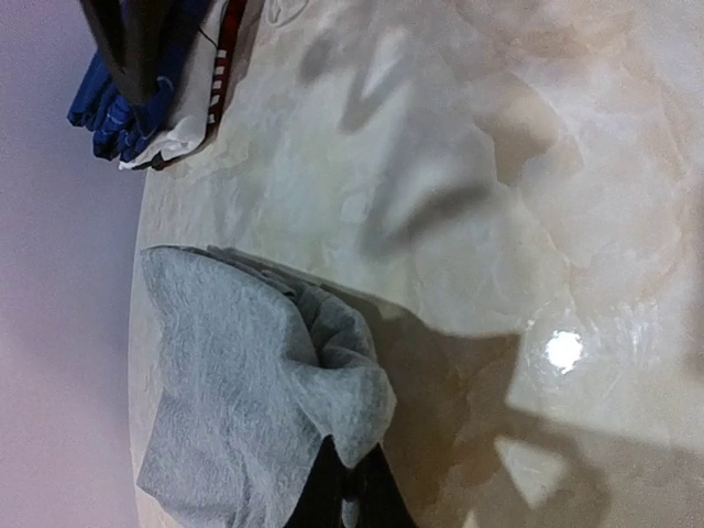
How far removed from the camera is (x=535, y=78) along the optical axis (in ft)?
0.36

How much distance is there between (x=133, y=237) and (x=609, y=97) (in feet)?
1.84

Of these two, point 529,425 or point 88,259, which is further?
point 88,259

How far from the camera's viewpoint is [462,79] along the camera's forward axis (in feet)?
0.43

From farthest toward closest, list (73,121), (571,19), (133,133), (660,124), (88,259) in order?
1. (88,259)
2. (73,121)
3. (133,133)
4. (571,19)
5. (660,124)

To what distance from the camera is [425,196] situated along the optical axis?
139mm

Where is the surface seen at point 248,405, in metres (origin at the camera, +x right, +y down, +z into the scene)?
(-0.049, 0.071, 0.168)

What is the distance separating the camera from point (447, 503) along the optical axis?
0.370 feet

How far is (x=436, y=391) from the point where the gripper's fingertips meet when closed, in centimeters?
4.5

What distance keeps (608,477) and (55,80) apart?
675 millimetres

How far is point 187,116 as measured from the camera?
0.28 meters

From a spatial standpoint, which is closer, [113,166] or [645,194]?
[645,194]

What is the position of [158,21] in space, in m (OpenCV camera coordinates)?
(-0.060, -0.075, 0.092)

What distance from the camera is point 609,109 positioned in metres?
0.09

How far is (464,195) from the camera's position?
0.13 meters

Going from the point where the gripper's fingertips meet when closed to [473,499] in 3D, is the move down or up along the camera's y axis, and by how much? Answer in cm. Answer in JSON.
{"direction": "down", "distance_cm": 3.1}

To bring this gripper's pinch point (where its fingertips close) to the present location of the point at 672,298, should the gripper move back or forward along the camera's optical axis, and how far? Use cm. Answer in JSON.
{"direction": "back", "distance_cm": 1.8}

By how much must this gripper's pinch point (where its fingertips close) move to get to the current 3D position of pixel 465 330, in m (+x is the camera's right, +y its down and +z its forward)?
(0.039, -0.028, 0.028)

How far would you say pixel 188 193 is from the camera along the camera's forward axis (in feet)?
1.07

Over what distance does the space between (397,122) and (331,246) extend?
0.209ft

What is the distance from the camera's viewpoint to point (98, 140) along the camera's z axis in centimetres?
34.3

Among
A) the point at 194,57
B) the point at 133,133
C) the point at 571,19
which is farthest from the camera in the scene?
the point at 133,133

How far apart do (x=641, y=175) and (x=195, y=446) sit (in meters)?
0.27

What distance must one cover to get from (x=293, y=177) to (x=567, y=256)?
0.487 feet

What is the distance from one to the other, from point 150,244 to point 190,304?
0.24 m

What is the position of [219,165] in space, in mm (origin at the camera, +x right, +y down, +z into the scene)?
(-103, -74, 280)

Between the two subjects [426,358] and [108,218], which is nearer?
[426,358]
